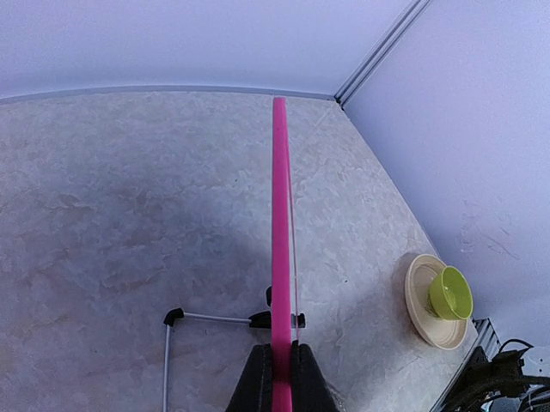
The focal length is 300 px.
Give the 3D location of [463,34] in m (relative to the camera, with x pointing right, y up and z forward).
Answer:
(0.441, 0.404, 0.537)

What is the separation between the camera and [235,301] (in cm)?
35.6

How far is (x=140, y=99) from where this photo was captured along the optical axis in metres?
0.455

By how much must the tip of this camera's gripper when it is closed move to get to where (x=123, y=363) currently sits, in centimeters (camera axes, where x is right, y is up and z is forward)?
(-15.7, -11.0, 16.0)

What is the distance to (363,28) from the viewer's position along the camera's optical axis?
0.623m

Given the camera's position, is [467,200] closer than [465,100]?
No

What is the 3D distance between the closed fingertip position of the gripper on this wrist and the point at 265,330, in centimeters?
27.8

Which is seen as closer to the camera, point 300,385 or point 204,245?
point 300,385

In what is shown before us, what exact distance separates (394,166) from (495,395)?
2.043 feet

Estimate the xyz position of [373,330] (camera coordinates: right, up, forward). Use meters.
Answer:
(0.151, -0.192, 0.429)

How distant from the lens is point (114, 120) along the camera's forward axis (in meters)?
0.408

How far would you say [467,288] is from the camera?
528 mm

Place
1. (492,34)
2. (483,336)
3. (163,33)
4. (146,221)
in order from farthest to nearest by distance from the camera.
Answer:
(483,336) > (492,34) > (163,33) > (146,221)

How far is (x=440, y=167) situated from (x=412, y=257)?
0.253 metres

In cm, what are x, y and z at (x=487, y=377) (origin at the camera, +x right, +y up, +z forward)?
(40.4, -32.6, 41.5)

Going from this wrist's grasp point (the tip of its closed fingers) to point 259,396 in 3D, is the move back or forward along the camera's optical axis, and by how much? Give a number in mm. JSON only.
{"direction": "back", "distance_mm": 30}

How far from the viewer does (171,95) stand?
0.494 m

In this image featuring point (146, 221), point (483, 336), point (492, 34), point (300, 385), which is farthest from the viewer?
point (483, 336)

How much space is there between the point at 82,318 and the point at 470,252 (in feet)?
2.564

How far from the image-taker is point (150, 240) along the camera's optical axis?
344 millimetres

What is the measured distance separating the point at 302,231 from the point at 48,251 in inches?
14.10

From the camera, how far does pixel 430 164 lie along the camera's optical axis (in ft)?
2.263

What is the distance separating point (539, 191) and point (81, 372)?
0.829m

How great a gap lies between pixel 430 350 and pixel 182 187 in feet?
1.668

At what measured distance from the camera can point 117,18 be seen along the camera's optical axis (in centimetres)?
35.8

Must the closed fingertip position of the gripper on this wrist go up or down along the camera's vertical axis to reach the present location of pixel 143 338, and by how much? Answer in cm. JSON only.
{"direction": "down", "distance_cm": 8.9}
